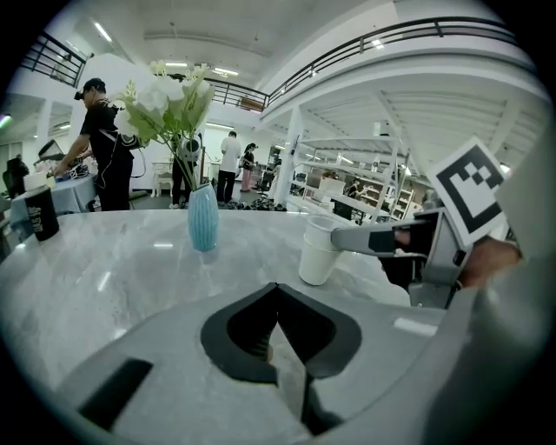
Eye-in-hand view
### Checking: how far is the ribbed pale-blue vase at [204, 220] from my camera right now? Reply in plain English.
The distance from the camera to the ribbed pale-blue vase at [204, 220] is 20.7 centimeters.

### Compute the depth of the spot at [162, 163] in camera coordinates. Reply in plain English.
The spot at [162, 163] appears at a camera distance of 205.1 centimeters.

### Estimate, in the real 3D scene, the distance from the spot at [301, 122] to the ribbed pale-blue vase at [204, 220]. Reply in plain English.
As the crow flies, the spot at [301, 122] to the ribbed pale-blue vase at [204, 220] is 316.7 centimeters.

### How far does the camera sit from the spot at [301, 122]? Reply in plain English.
The distance from the camera to the spot at [301, 122] is 247.6 centimeters.

### Estimate the camera's range to the spot at [360, 310]. Reply in plain English.
Measured from the camera, the spot at [360, 310] is 16.8 centimeters away.

### Give me the depth of the spot at [307, 255]. Reply in plain English.
Along the camera's viewing axis, the spot at [307, 255] is 20.5 centimeters out.

